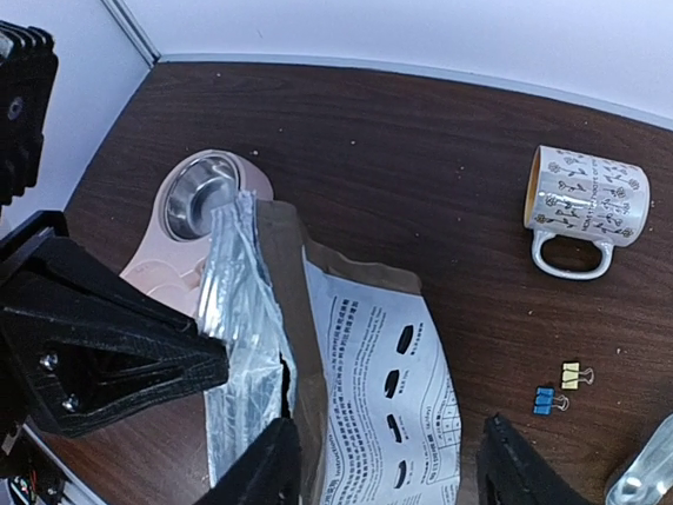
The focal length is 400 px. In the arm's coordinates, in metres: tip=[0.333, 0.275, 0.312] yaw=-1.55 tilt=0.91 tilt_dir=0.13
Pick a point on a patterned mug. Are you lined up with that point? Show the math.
Patterned mug: at (586, 197)
Where the gripper would land if lowered vertically: (423, 425)
Offset right in the image ≈ 0.162 m
Offset up in the image ≈ 0.186 m
Image right, in the arm's axes = (cos(yaw), sin(yaw)) = (cos(-1.55), sin(-1.55)) = (0.021, -1.000)
Image up, in the arm's axes = (-sin(yaw), cos(yaw)) = (1.000, 0.021)
Move = offset right * image right + offset up * image up = 0.162 * (0.021, -1.000) + 0.186 * (1.000, 0.021) = (0.189, -0.158) m
New position = tip + move = (0.333, 0.275) + (0.189, -0.158) = (0.522, 0.117) m
Length of the move = sqrt(0.189^2 + (-0.158)^2) = 0.246 m
Lined up (within 0.02 m)? 0.246 >= 0.02, so no
